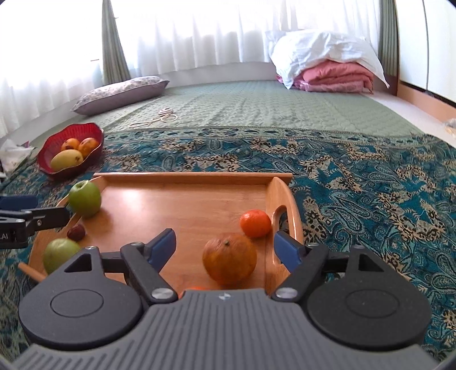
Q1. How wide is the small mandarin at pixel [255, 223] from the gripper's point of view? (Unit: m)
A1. 0.035

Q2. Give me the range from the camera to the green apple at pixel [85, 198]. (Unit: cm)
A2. 27.4

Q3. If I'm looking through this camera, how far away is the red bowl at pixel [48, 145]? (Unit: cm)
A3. 46.5

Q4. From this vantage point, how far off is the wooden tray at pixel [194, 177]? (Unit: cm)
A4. 34.8

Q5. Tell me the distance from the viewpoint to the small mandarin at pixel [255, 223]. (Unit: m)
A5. 0.237

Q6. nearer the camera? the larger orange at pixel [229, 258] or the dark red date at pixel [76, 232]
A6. larger orange

